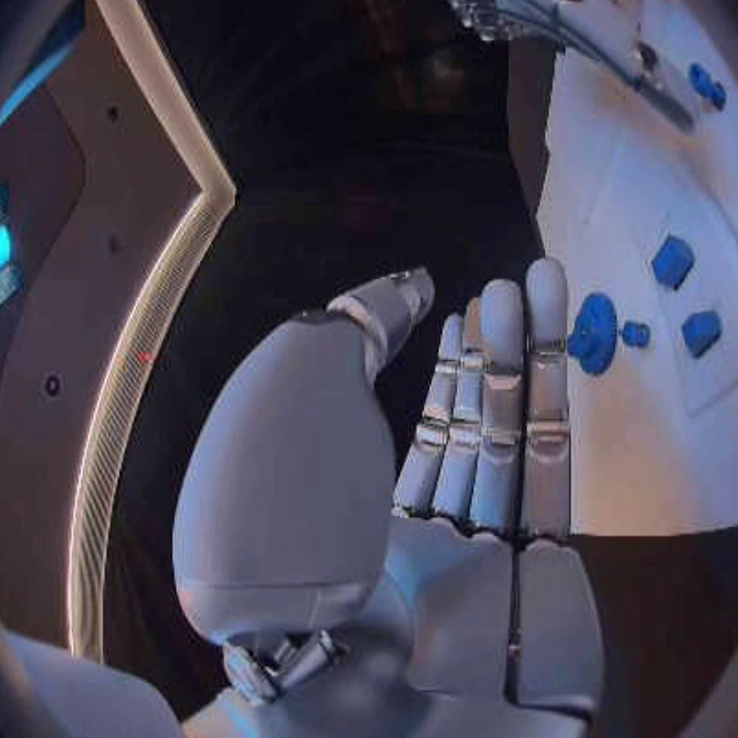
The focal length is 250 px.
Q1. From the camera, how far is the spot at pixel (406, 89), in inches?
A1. 26.6 inches.

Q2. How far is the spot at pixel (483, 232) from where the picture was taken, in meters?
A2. Roughly 0.657 meters.

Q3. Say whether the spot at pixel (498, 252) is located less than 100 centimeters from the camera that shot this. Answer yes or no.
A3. yes

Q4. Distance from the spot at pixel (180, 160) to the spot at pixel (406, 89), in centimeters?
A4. 132.4 centimeters or so.

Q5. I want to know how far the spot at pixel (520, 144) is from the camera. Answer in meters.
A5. The camera is 0.332 meters from the spot at pixel (520, 144).

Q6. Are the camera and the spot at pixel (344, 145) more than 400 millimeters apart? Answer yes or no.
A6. yes

